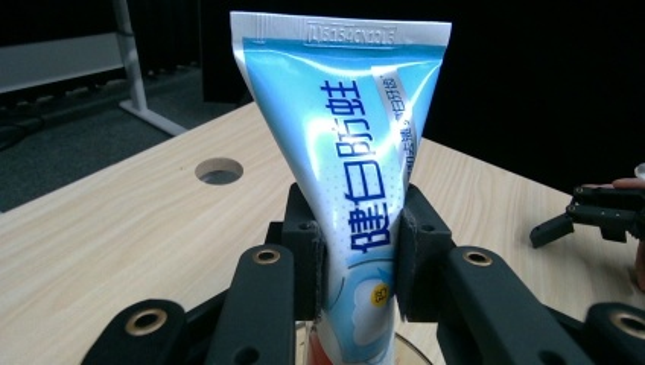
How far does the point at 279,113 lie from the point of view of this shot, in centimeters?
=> 8.5 centimeters
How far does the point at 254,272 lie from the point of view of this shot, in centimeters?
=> 6.7 centimeters
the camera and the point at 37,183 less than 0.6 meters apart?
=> no
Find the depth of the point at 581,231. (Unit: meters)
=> 0.372 meters
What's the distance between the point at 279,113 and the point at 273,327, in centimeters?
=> 5.2 centimeters
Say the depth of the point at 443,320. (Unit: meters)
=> 0.076 meters
